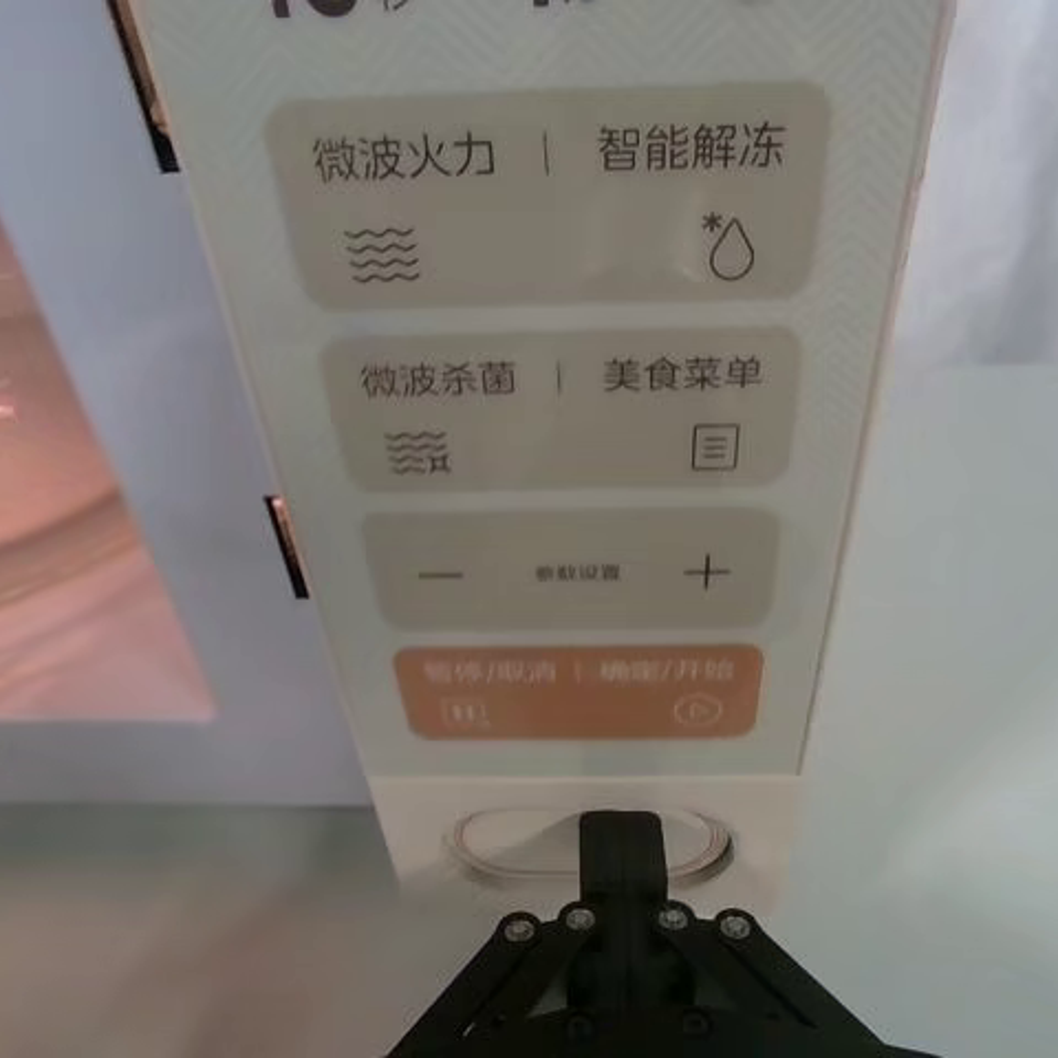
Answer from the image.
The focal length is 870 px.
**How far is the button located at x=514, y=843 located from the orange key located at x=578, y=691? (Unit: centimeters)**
4.8 cm

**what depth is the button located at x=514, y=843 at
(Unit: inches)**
6.8 in

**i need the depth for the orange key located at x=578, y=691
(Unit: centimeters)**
14.2 cm

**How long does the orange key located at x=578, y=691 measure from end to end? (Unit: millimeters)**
59 mm

